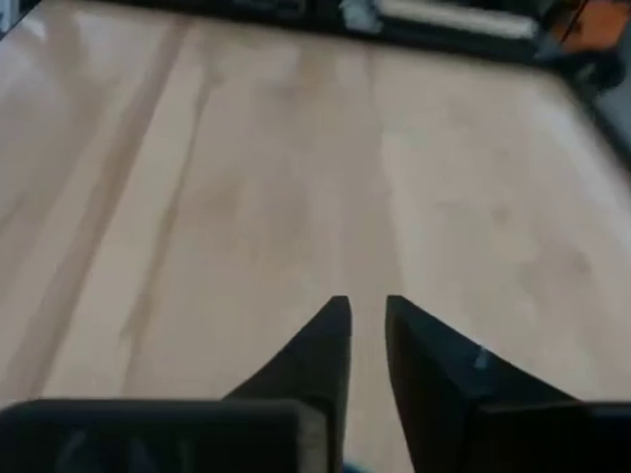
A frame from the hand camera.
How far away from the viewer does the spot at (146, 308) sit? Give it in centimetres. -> about 27.2 centimetres
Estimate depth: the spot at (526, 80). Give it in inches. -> about 21.8 inches
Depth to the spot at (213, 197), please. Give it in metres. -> about 0.341 metres
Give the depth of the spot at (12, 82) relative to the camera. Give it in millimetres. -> about 396 millimetres
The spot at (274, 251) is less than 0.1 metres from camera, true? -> no
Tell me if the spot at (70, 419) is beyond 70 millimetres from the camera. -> no
